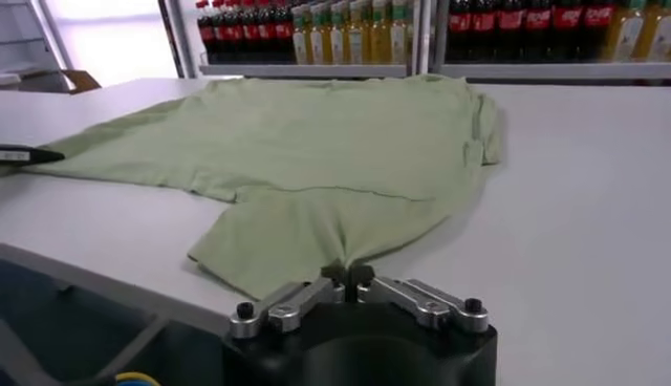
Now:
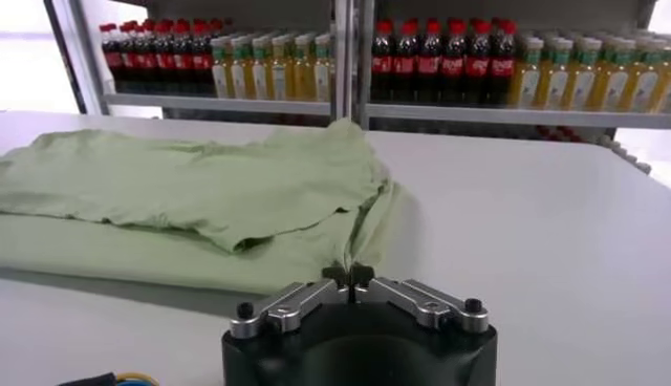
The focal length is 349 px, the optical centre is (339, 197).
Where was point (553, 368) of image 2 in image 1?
[624, 259]
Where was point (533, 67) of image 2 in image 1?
[636, 14]
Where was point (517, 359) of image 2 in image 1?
[590, 251]
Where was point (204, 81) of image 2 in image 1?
[286, 49]
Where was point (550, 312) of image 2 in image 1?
[627, 222]
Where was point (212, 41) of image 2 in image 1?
[292, 9]
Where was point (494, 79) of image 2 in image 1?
[587, 30]
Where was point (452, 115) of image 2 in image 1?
[535, 73]
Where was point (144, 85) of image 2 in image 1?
[232, 56]
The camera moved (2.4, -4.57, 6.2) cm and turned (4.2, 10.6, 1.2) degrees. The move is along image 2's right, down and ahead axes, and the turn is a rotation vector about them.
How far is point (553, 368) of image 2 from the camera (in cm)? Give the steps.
Same point in image 1: (624, 259)
Lens distortion: small
With the camera's turn undone = (624, 259) rotated by (-4.2, -10.6, -1.2) degrees = (534, 272)
Shift in y = 272 - 368 = -96 px
Pixels from centre = 272 - 197 = 75 px
Depth = (focal length × move down - pixels from centre × move ahead) / shift = (349 × (-4.57) - 75 × 6.2) / (-96) = (-1594.93 - 465) / (-96) = -2059.93 / (-96) = 21.5 cm
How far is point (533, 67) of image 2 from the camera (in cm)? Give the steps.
Same point in image 1: (636, 14)
Lens distortion: small
With the camera's turn undone = (636, 14) rotated by (-4.2, -10.6, -1.2) degrees = (529, 60)
Shift in y = 60 - 67 = -7 px, too small to triangulate
Depth by eye ≈ 98.5 cm
